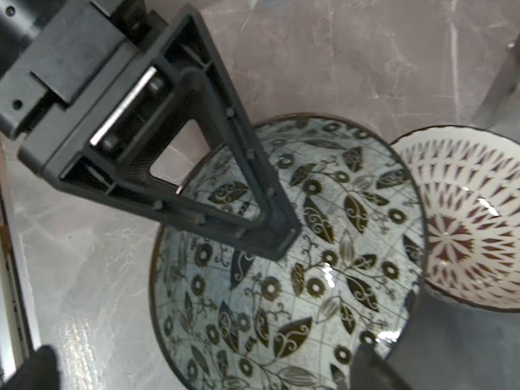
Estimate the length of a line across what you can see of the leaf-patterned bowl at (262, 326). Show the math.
True size ≈ 12.5 cm
Edges: (186, 386), (398, 157)
Size in pixels = √((398 - 186)² + (386 - 157)²) = 312 px
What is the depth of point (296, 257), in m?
0.184
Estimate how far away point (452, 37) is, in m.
0.385
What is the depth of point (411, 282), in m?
0.162
